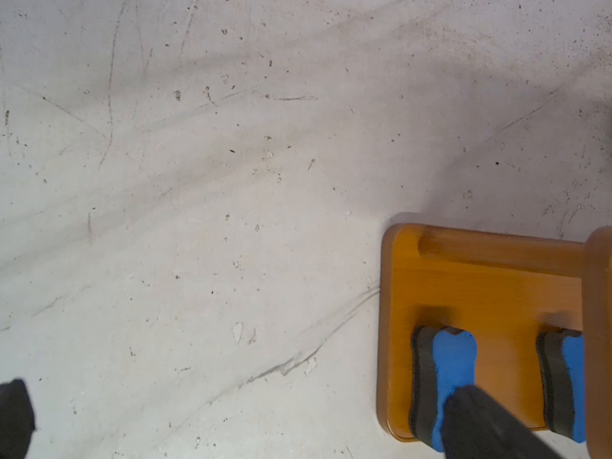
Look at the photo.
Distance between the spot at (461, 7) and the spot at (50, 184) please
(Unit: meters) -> about 0.342 m
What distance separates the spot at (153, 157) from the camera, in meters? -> about 0.247 m
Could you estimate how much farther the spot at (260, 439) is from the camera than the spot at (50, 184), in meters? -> about 0.061 m
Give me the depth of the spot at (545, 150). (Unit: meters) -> about 0.405 m
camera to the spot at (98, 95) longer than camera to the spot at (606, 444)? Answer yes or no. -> yes
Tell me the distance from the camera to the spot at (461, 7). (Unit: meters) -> about 0.362 m
